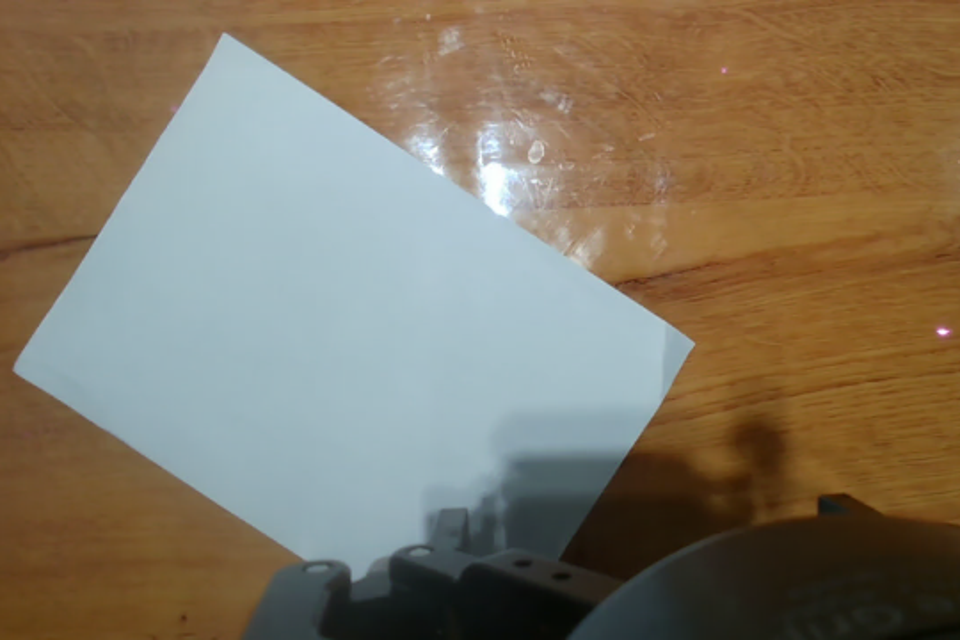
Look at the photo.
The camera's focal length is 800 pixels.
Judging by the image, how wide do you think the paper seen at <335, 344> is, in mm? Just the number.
210

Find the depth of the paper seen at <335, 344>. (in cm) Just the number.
42.8

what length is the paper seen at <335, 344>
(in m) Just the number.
0.296

